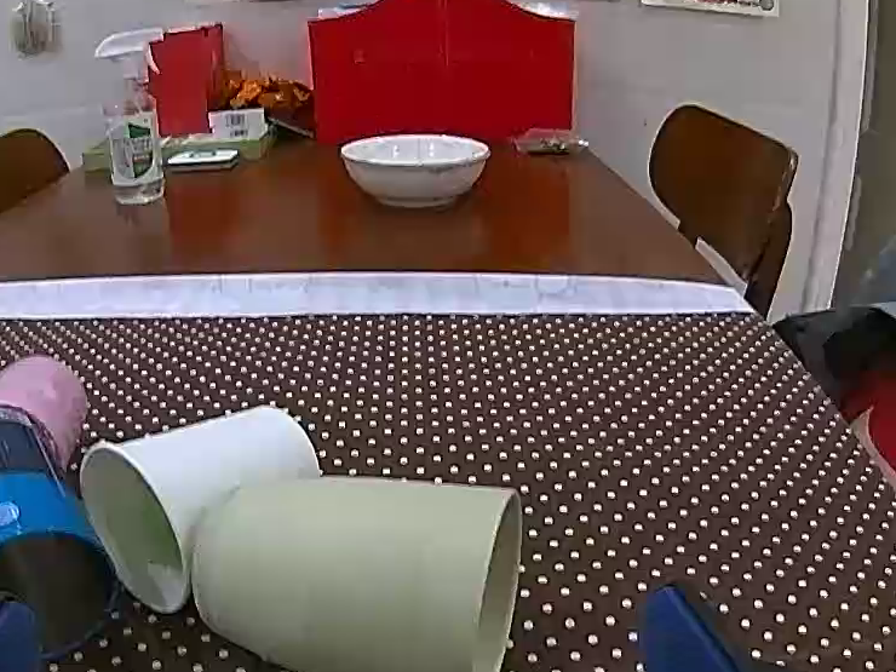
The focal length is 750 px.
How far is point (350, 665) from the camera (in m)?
0.234
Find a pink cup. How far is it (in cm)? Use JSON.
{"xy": [36, 385], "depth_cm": 37.4}
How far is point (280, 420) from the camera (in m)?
0.340
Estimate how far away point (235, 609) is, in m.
0.251
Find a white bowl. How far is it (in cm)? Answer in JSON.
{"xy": [407, 172], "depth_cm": 77.4}
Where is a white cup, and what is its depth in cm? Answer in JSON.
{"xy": [178, 478], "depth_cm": 28.2}
